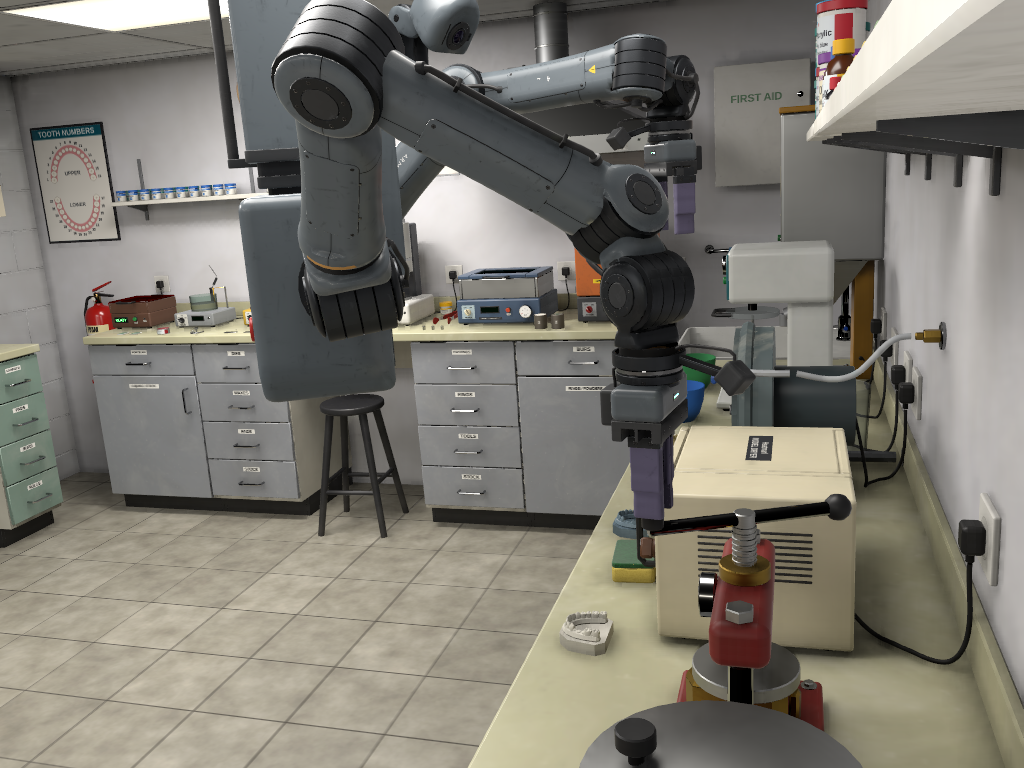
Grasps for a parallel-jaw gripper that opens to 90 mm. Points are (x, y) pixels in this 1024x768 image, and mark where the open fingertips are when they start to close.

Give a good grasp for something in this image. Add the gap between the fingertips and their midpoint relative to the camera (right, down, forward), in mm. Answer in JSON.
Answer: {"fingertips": [[552, 637], [619, 635]], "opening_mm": 90, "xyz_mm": [99, 339, 1253]}

